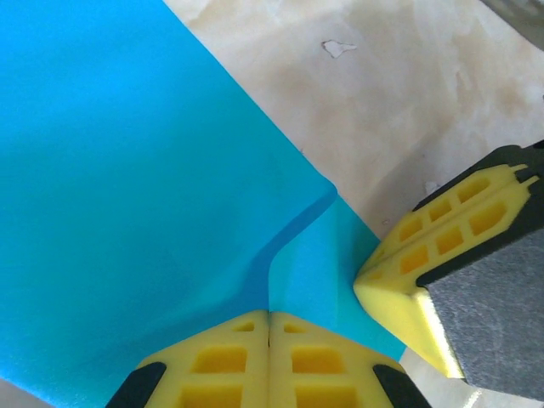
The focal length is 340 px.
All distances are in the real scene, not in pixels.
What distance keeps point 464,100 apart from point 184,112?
140mm

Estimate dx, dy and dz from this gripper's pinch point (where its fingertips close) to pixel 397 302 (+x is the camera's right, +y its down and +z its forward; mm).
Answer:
(38, -6, 4)

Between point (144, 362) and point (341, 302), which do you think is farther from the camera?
point (341, 302)

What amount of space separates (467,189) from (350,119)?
4.8 centimetres

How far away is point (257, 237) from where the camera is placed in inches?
4.24

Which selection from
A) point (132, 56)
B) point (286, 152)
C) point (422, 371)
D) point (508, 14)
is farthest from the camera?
point (508, 14)

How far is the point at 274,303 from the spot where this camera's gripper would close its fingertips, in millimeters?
15

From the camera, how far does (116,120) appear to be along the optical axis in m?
0.09

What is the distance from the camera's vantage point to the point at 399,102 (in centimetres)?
14.2

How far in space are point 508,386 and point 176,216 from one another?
0.10 meters

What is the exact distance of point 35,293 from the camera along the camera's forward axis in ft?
0.26

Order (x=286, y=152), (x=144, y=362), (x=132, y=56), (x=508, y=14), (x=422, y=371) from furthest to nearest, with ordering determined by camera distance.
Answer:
1. (x=508, y=14)
2. (x=422, y=371)
3. (x=286, y=152)
4. (x=132, y=56)
5. (x=144, y=362)

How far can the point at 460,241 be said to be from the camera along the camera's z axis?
0.09 m

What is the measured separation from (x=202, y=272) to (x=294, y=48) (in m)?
0.08

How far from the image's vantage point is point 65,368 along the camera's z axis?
81mm

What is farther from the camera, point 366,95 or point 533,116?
point 533,116

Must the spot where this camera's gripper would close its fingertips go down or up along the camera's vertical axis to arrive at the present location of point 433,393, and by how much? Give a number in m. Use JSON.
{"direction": "down", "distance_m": 0.046}

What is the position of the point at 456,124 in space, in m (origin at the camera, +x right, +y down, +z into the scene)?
(0.091, -0.039, 0.159)

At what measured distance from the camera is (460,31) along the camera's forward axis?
0.539 ft

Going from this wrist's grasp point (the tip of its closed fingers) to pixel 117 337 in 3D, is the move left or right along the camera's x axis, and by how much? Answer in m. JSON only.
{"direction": "left", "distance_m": 0.039}

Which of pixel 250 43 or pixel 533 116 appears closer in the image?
pixel 250 43

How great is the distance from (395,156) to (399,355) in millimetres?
81

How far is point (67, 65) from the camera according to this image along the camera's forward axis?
8.6cm

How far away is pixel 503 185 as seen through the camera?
0.09m

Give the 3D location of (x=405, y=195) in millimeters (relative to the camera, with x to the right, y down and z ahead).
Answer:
(58, -5, 140)

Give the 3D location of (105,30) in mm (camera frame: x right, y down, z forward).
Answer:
(-44, -48, 90)
